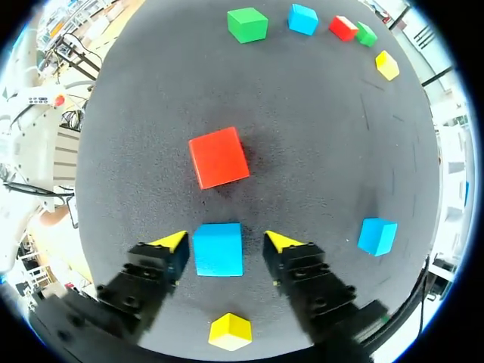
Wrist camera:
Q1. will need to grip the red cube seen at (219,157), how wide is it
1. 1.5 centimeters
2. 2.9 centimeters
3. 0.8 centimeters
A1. 2.

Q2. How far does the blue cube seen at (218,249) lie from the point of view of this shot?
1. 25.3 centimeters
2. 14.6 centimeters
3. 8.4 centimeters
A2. 3.

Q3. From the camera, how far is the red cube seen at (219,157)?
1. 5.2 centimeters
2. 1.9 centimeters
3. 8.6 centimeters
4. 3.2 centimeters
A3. 3.

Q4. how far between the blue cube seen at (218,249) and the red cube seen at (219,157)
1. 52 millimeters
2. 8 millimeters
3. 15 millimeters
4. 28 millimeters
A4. 1.

